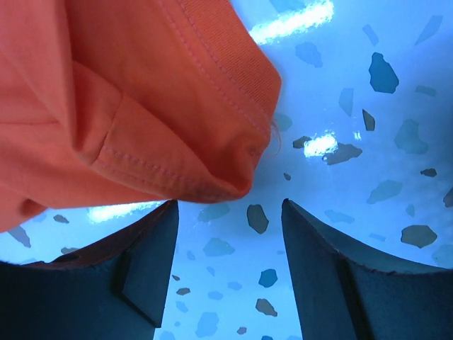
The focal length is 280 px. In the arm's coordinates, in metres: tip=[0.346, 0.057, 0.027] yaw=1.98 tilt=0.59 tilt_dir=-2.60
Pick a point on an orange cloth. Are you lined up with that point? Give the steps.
Orange cloth: pixel (170, 90)
Where the gripper would land: (232, 195)
Gap right in the image ≈ -0.029 m
Gap up in the image ≈ 0.061 m
Image right, in the arm's axes = (cos(yaw), sin(yaw)) = (cos(1.98), sin(1.98)) = (-0.398, 0.917)
Image up, in the arm's axes = (-sin(yaw), cos(yaw)) = (-0.917, -0.398)
Move = gap right × image right + gap up × image up = -0.029 × (-0.398, 0.917) + 0.061 × (-0.917, -0.398) = (-0.044, -0.051) m
New position = tip + move = (0.346, 0.057) + (-0.044, -0.051) = (0.302, 0.006) m
Length of the move = √((-0.044)² + (-0.051)²) = 0.067 m
Lined up (within 0.02 m)? 0.067 ≥ 0.02, so no
